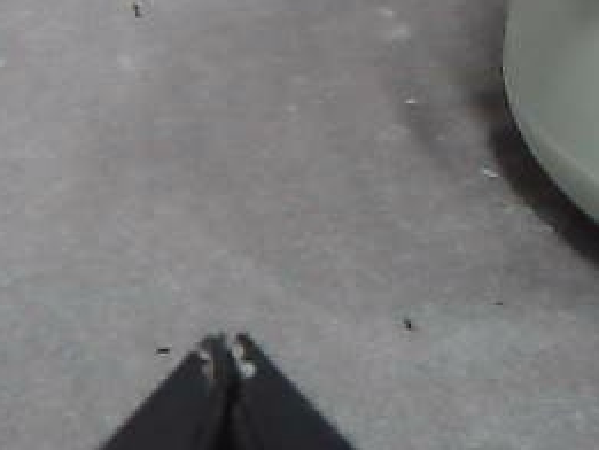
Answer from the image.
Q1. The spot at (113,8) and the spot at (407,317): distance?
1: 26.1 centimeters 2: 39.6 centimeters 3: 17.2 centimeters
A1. 1: 26.1 centimeters

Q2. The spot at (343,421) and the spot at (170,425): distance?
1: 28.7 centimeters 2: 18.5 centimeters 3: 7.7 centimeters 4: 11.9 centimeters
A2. 2: 18.5 centimeters

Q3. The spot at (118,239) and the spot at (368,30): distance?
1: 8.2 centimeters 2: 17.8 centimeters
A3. 2: 17.8 centimeters

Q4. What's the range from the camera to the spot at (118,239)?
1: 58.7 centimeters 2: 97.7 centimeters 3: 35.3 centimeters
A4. 3: 35.3 centimeters

